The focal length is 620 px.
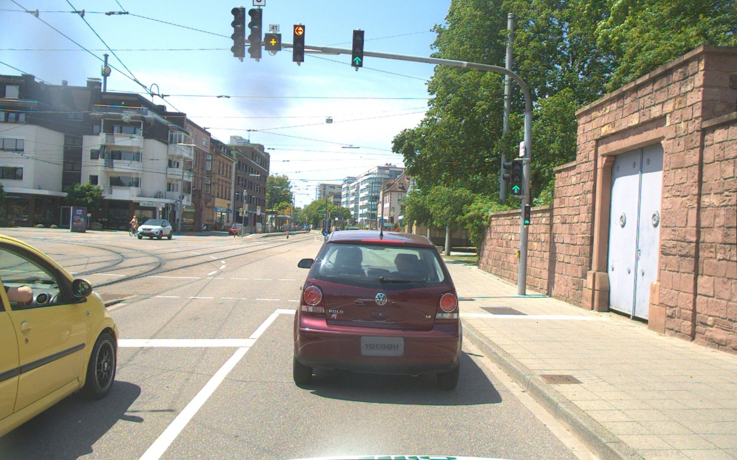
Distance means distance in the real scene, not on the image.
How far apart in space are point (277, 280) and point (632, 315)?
9272mm

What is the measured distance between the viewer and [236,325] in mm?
9245

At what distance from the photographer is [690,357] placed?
7.20m

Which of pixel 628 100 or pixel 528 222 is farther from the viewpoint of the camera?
pixel 528 222

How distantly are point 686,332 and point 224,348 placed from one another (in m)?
6.25

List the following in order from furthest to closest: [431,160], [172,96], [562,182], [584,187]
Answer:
[431,160] → [172,96] → [562,182] → [584,187]

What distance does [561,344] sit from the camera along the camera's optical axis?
801 centimetres

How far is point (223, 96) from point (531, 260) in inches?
457

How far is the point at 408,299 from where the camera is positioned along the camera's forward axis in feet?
18.0

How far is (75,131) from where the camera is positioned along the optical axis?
69991 mm

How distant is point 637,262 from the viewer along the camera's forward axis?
428 inches

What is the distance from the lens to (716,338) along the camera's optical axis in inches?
314

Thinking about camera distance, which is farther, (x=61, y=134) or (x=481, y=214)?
(x=61, y=134)

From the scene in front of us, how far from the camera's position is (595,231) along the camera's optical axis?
12.3m

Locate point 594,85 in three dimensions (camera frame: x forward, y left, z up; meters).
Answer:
(23.86, -8.46, 5.17)

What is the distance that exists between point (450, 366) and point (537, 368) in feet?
4.84

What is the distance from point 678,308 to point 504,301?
4965 millimetres

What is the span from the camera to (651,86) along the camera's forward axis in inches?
397

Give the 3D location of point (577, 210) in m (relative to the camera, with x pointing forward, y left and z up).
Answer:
(13.09, -4.29, 0.32)

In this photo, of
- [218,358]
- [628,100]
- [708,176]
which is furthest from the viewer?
[628,100]

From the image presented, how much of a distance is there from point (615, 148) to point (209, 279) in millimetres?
10602

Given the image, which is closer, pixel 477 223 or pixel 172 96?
pixel 172 96

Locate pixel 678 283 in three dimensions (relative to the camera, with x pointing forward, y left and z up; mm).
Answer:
(8939, -4385, -780)
